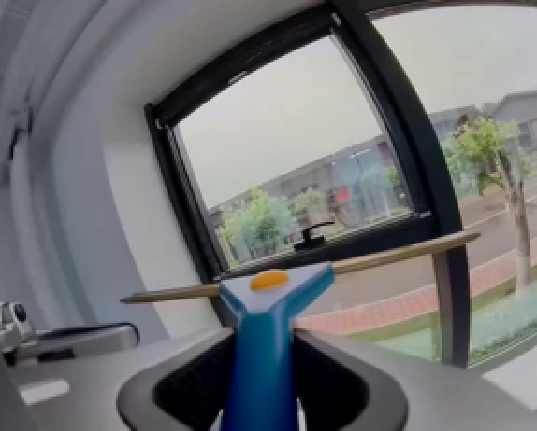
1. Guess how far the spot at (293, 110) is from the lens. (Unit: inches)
~29 inches
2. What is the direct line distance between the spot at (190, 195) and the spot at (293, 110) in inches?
~21 inches
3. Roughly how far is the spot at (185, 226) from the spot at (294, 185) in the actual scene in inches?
~19 inches
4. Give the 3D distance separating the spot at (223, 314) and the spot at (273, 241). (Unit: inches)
~15 inches
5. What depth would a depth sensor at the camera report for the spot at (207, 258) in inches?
~31 inches
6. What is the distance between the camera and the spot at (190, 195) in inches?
~32 inches
